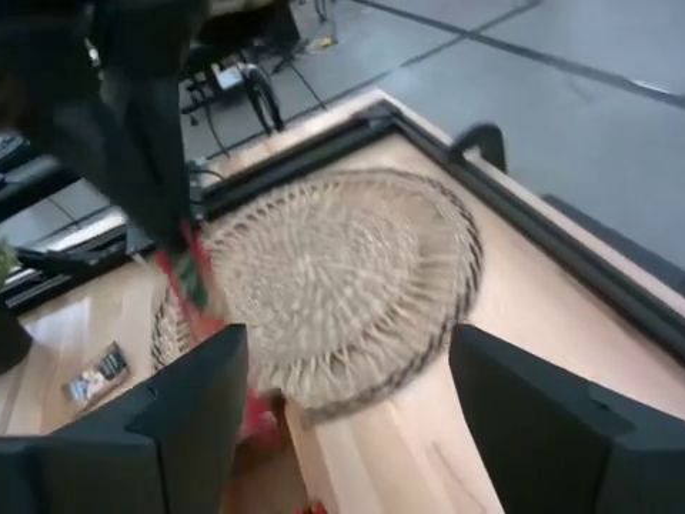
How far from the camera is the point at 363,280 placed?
1.568 feet

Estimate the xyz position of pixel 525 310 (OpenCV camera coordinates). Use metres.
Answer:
(0.153, 0.045, 0.402)

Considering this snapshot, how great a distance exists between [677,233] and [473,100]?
4.101ft

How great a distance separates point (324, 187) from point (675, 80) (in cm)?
208.4

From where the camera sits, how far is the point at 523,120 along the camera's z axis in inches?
84.95

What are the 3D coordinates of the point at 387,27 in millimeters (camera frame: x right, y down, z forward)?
(338, -1759, 3600)

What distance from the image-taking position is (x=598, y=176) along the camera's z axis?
175.1cm

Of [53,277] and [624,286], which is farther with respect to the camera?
[53,277]

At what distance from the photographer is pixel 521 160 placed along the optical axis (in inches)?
76.99

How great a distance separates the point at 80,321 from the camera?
0.581 m

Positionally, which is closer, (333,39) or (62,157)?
(62,157)

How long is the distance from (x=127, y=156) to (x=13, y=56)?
0.038 meters

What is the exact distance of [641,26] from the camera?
244.9 cm

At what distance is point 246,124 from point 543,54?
171.4 centimetres

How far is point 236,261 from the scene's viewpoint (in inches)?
22.42

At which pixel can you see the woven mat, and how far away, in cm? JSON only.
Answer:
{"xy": [346, 271], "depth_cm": 49.4}

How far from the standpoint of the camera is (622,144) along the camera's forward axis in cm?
183.8

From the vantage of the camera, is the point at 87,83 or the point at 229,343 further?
the point at 87,83
